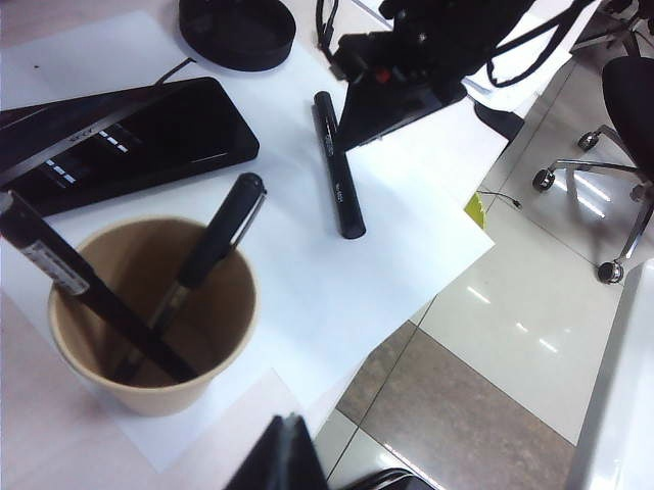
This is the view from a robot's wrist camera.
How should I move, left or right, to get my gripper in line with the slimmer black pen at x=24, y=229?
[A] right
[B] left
B
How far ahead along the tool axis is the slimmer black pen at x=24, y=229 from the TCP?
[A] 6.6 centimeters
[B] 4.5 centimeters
A
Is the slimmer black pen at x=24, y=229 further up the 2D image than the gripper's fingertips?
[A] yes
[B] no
A
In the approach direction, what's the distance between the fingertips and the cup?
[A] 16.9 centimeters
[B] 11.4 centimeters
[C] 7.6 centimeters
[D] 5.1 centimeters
B
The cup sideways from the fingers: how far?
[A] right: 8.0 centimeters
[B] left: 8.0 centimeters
B
